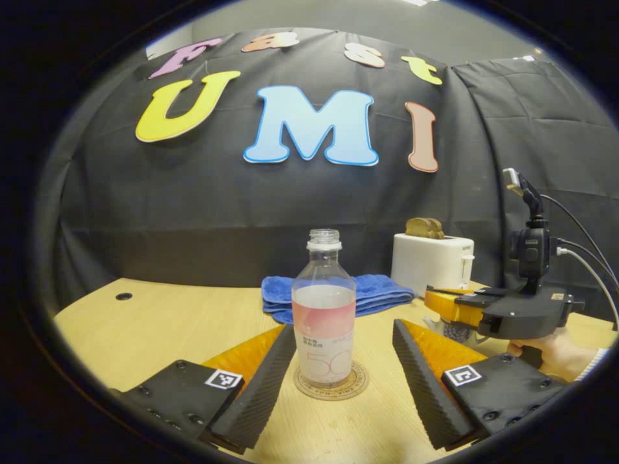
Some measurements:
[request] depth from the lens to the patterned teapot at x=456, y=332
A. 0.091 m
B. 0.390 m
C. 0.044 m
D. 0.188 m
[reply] D.
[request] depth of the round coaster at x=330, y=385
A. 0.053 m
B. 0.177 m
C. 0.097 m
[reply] B.
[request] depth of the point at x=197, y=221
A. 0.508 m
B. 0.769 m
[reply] A.
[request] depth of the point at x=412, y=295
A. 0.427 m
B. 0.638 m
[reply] A.
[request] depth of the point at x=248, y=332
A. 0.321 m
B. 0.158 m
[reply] A.
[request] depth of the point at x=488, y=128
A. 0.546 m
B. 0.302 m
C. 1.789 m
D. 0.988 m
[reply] A.
